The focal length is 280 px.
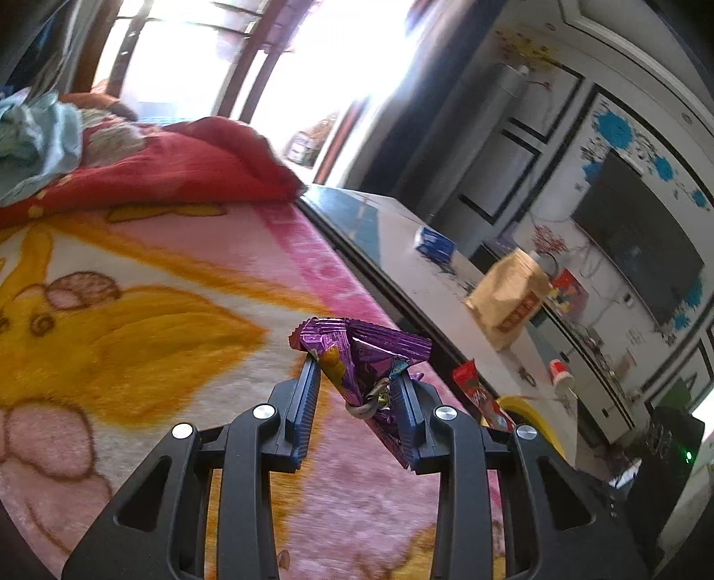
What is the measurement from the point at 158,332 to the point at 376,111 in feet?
5.659

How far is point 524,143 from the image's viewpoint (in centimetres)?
171.1

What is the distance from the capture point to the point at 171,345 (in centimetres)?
16.7

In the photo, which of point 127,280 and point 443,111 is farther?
point 443,111

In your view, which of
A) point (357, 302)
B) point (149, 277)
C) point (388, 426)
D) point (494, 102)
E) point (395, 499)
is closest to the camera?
point (388, 426)

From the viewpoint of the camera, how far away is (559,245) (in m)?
1.671

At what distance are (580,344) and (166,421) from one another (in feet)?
6.915

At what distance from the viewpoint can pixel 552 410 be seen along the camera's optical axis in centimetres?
60.3

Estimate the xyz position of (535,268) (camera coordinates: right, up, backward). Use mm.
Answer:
(478, 66, -613)

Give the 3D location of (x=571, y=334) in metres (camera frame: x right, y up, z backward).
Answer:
(1.470, -0.278, -1.426)

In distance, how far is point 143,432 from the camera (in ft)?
0.371

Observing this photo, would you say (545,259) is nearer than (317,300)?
No

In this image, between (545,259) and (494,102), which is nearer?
(494,102)

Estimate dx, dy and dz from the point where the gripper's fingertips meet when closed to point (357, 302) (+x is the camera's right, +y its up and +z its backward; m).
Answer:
(0.002, 0.024, -0.188)

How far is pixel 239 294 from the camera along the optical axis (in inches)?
9.40

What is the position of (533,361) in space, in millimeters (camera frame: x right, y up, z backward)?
(599, -230, -765)

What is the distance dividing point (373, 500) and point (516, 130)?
100.89 inches

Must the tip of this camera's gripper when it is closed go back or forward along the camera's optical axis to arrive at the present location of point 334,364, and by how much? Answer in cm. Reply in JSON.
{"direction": "back", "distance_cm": 2.9}

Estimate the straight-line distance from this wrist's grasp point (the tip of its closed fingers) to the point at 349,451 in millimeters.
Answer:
93

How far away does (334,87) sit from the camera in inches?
77.18

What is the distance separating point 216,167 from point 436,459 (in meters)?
0.399

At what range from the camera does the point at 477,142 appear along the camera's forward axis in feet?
5.582

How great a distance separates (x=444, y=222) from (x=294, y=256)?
88.56 inches

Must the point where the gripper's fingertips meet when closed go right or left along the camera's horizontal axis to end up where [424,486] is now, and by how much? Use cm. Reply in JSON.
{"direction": "right", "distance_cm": 5.6}

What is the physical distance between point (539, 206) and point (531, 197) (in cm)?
10.2

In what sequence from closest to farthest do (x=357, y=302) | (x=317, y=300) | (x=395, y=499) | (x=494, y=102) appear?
(x=395, y=499) → (x=317, y=300) → (x=357, y=302) → (x=494, y=102)

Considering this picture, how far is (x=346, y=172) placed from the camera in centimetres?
165.3
